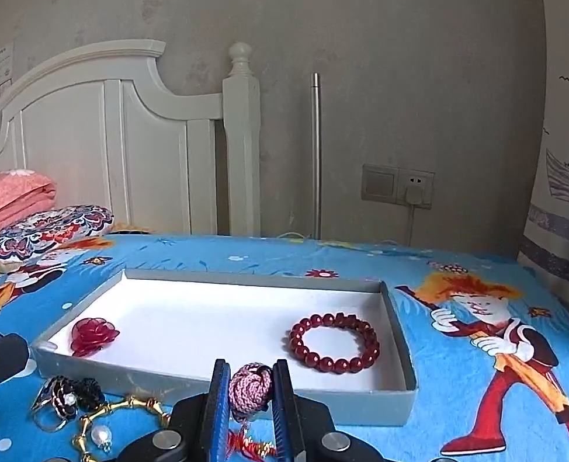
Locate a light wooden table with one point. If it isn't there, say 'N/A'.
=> N/A
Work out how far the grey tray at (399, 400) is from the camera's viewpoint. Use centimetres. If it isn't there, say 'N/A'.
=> Around 19.9 centimeters.
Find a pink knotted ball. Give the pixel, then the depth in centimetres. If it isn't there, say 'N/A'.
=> (249, 388), 10.3 centimeters
